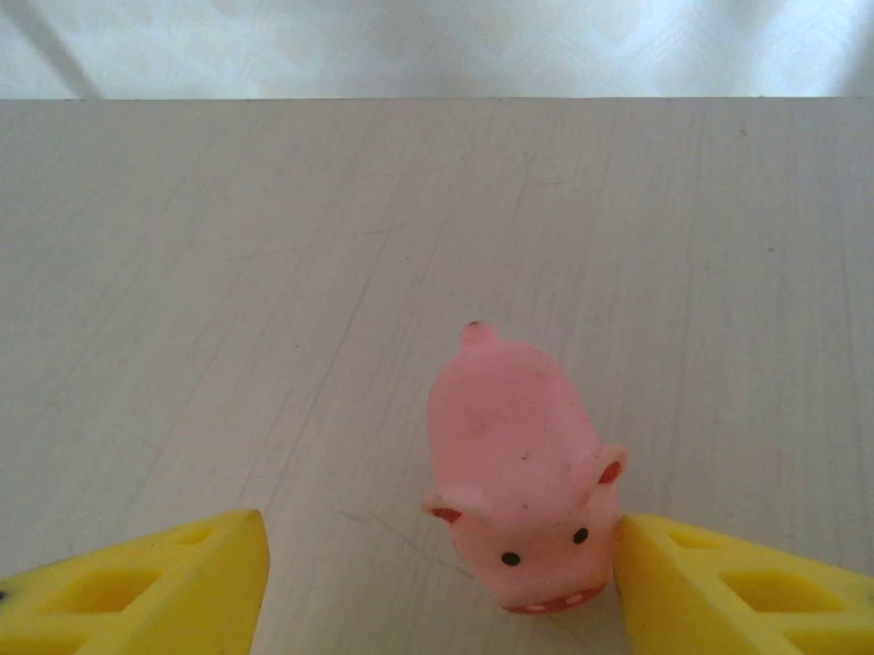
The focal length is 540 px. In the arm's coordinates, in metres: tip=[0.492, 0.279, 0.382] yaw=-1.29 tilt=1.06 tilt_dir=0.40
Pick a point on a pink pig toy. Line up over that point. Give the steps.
Pink pig toy: at (526, 476)
Spot straight below the gripper: (440, 539)
Offset right in the image: about 0.017 m
Offset up in the image: about 0.004 m
Image right, in the arm's axes = (cos(yaw), sin(yaw)) = (cos(-1.29), sin(-1.29)) = (0.277, -0.961)
Image up, in the arm's axes = (-sin(yaw), cos(yaw)) = (0.961, 0.277)
Move = offset right * image right + offset up * image up = 0.017 * (0.277, -0.961) + 0.004 * (0.961, 0.277) = (0.009, -0.015) m
Goal = tip + move = (0.492, 0.279) + (0.009, -0.015) = (0.501, 0.264) m
Length of the move = sqrt(0.009^2 + (-0.015)^2) = 0.017 m
Lined up to begin with (within 0.02 m)? 0.017 < 0.02, so yes
